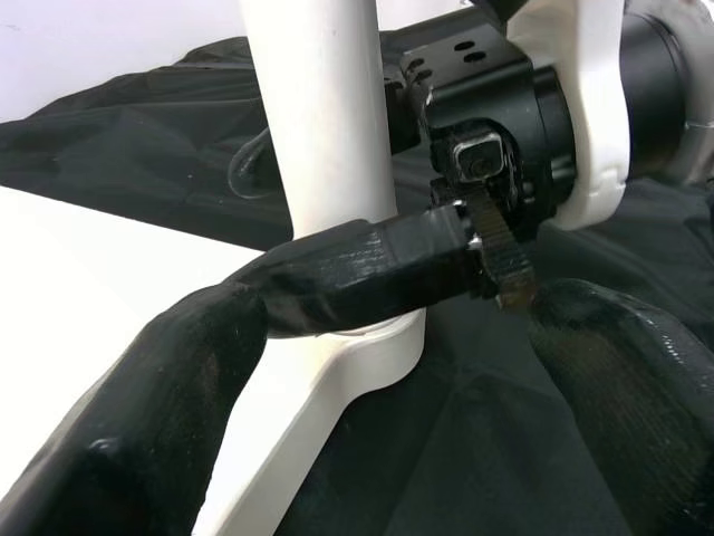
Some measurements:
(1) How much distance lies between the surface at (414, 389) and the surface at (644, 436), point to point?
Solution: 14 cm.
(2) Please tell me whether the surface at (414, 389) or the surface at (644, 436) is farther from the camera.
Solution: The surface at (414, 389).
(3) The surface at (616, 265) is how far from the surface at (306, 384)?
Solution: 17 cm.
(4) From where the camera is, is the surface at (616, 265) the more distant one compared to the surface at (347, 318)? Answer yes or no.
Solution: Yes.
